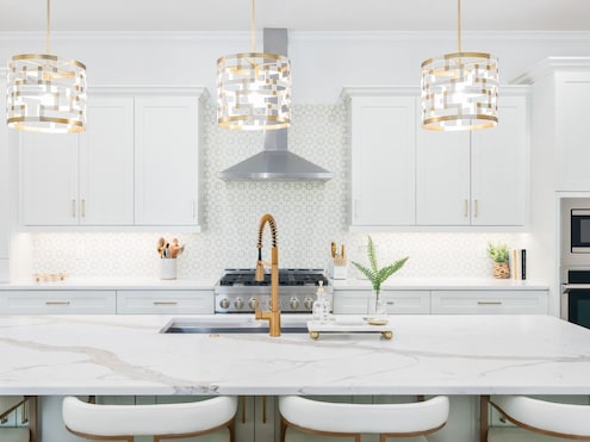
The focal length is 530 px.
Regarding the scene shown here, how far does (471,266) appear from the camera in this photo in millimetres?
4528

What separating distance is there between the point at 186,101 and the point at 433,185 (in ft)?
6.61

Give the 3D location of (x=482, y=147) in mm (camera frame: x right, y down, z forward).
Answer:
(1440, -569, 4134)

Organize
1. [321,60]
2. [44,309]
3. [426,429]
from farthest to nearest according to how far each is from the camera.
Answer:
[321,60], [44,309], [426,429]

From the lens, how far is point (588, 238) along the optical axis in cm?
383

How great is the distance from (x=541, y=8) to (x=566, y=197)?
1.41 m

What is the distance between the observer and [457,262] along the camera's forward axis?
4.52 m

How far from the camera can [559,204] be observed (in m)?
3.84

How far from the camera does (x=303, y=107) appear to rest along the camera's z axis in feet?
14.7

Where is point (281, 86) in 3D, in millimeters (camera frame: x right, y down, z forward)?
(-53, -539, 2120)

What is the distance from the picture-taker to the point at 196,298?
3.88m

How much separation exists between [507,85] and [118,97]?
3009 millimetres

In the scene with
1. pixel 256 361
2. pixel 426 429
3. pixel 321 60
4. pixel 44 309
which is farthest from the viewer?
pixel 321 60

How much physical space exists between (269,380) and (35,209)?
10.1ft

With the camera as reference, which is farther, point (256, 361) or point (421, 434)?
point (256, 361)

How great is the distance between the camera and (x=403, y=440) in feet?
5.85

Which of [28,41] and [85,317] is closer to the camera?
[85,317]

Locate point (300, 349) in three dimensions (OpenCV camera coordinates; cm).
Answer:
(2, 50, 204)

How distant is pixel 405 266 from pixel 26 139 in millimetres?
3214

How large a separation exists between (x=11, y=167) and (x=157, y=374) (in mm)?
2920

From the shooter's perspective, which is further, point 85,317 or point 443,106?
point 85,317

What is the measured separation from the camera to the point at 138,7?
386cm

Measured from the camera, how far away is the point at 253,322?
2.67 m
